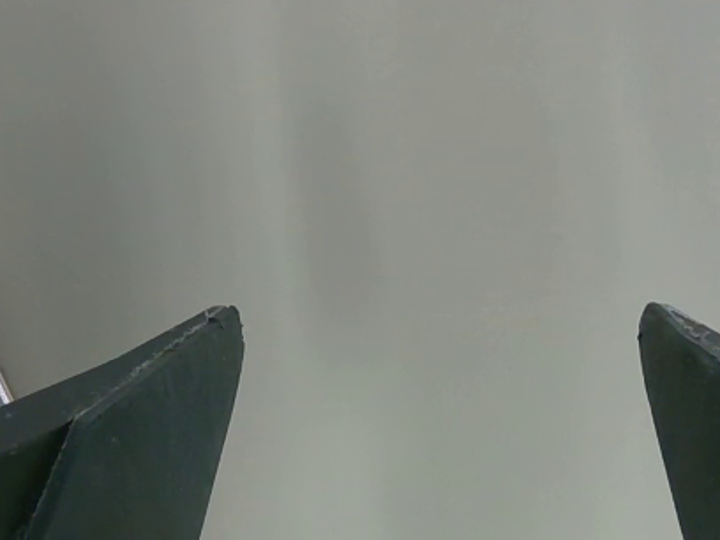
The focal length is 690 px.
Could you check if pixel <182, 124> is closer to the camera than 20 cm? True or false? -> False
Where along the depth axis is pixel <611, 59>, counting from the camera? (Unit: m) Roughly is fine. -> 0.38 m
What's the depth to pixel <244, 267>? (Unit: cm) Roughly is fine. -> 32 cm
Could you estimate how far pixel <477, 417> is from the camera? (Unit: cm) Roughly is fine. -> 35 cm
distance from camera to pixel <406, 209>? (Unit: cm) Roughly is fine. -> 35 cm
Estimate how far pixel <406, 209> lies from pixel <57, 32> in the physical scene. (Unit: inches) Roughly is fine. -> 7 in
